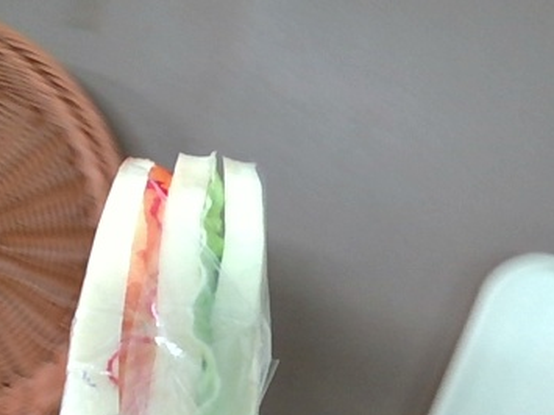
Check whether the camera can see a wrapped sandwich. Yes.
